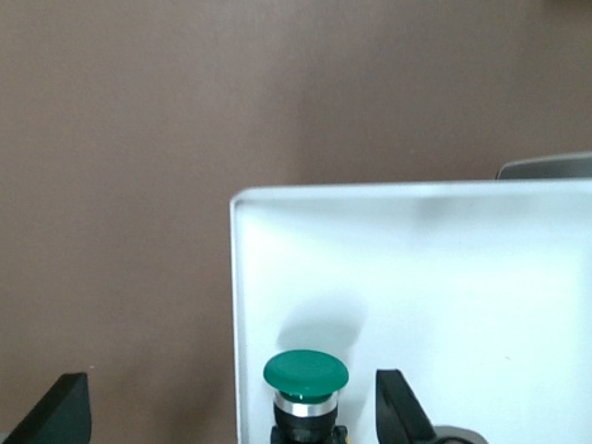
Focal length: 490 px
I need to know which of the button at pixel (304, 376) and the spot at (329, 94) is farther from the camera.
The spot at (329, 94) is further.
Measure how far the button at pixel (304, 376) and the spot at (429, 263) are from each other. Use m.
0.074 m
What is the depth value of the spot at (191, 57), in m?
The spot at (191, 57) sits about 0.306 m away.
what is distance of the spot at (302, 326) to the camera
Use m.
Estimated at 0.229 m.
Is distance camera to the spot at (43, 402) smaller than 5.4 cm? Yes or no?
no
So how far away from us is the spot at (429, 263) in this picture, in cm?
It's roughly 22.4 cm from the lens.
